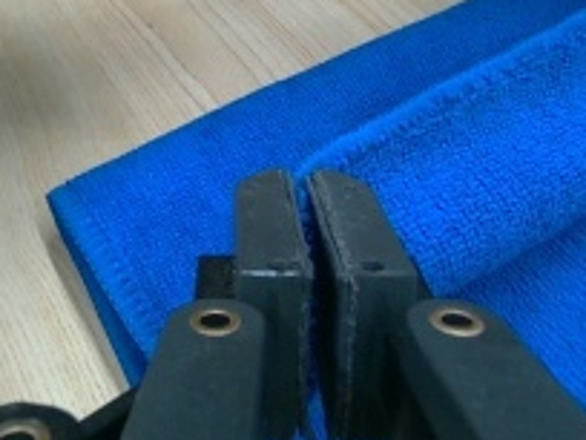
How far away from the viewer does the spot at pixel (107,79) sit? (Unit: inches) Leave out the unit.
Answer:
8.5
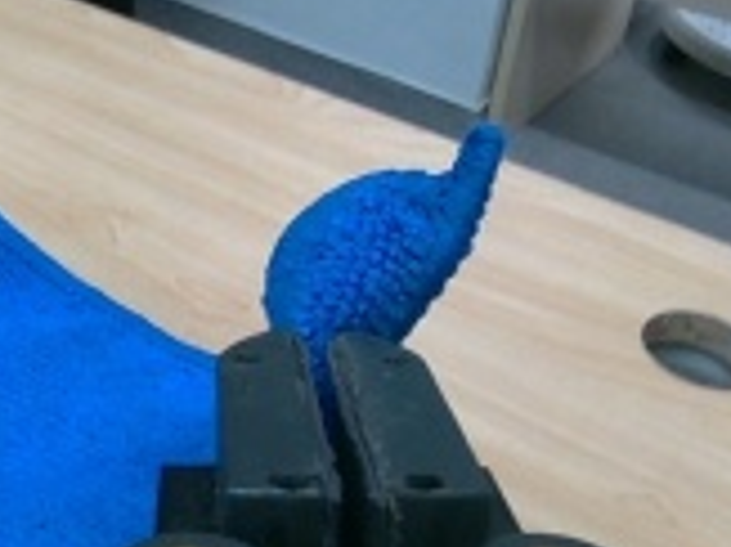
How far away from the viewer does the spot at pixel (540,423) sit? (Unit: inches) Leave out the unit.
Answer:
14.7
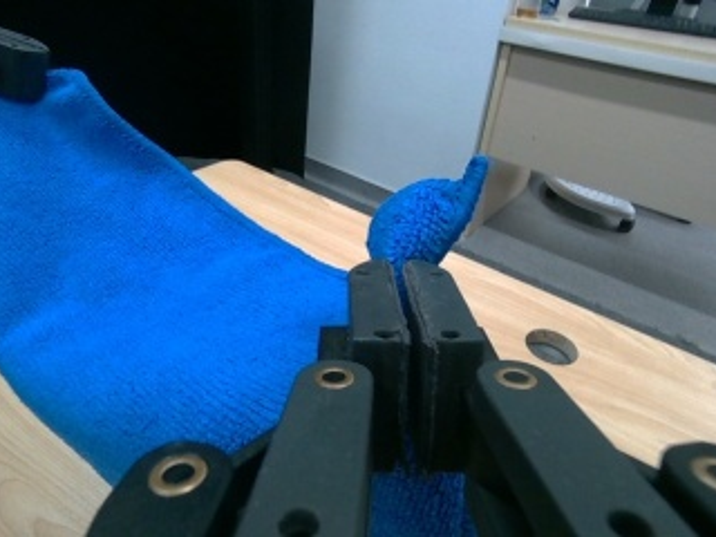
How far away from the viewer does the spot at pixel (629,377) sit? (Unit: inches) Leave out the unit.
Answer:
17.5
